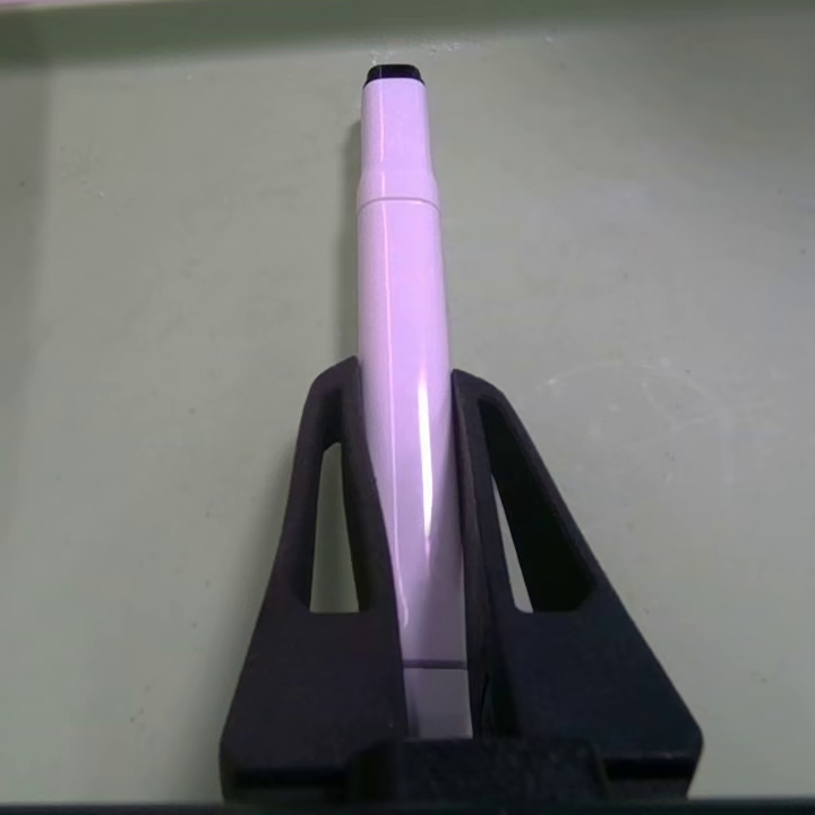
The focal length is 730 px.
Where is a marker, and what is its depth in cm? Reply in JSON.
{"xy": [399, 207], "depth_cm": 13.2}
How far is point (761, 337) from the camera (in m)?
0.140
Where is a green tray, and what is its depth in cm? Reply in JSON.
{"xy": [761, 190], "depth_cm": 15.4}
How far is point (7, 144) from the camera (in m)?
0.157
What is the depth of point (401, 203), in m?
0.133
